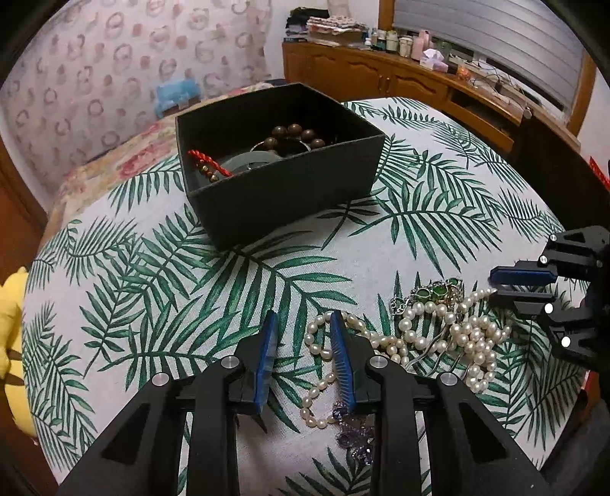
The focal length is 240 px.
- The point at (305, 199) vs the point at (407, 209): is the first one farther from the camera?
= no
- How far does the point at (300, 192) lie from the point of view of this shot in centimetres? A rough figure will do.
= 14
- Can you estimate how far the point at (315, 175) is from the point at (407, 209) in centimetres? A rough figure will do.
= 9
